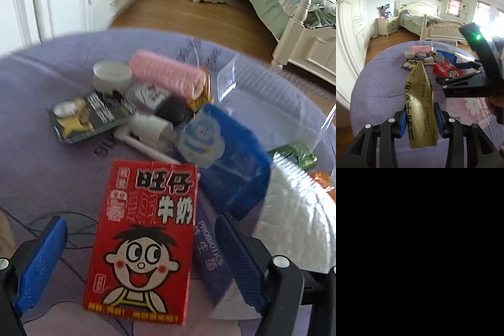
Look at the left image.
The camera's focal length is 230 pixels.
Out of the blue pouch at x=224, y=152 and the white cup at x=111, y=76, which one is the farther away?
the white cup
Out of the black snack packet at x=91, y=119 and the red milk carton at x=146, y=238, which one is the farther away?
the black snack packet
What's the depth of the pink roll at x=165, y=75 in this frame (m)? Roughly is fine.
0.19 meters
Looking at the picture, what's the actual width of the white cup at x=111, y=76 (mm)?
36 millimeters
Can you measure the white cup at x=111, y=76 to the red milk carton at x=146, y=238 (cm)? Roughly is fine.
14 centimeters
